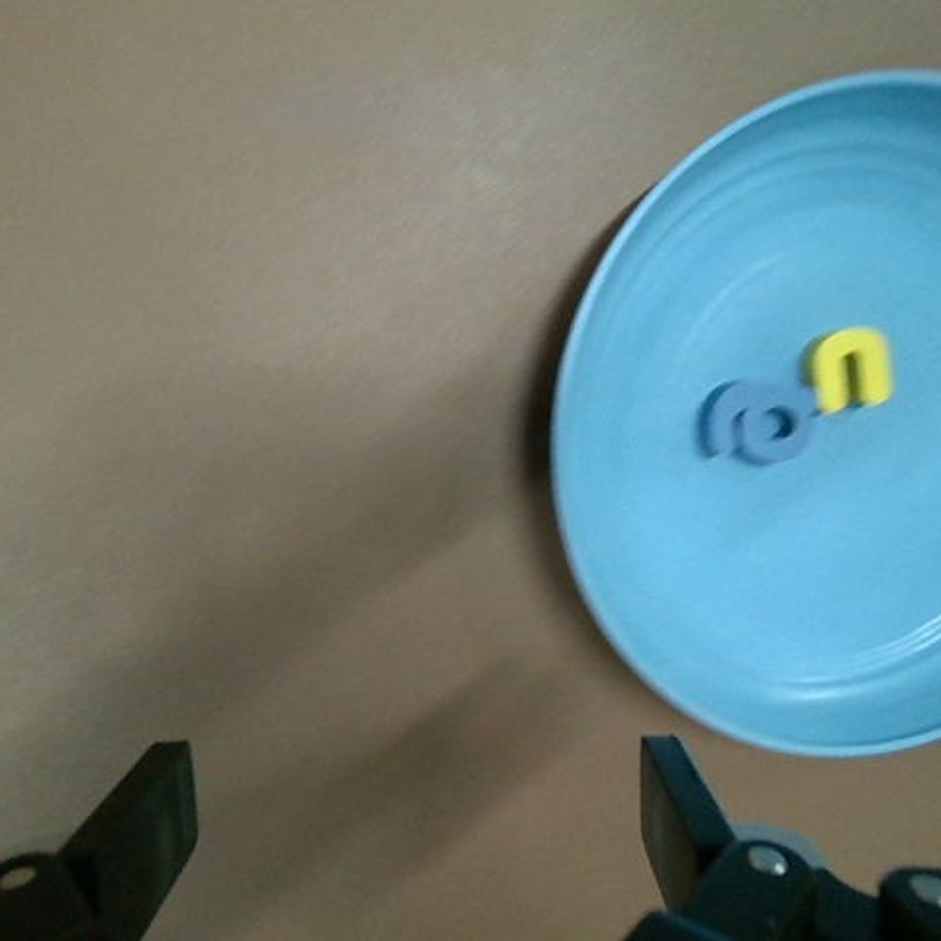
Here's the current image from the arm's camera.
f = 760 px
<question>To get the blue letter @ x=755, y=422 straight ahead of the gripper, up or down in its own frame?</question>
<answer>up</answer>
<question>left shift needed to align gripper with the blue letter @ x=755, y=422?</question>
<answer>No.</answer>
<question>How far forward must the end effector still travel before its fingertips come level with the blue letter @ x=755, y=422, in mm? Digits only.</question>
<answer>73</answer>
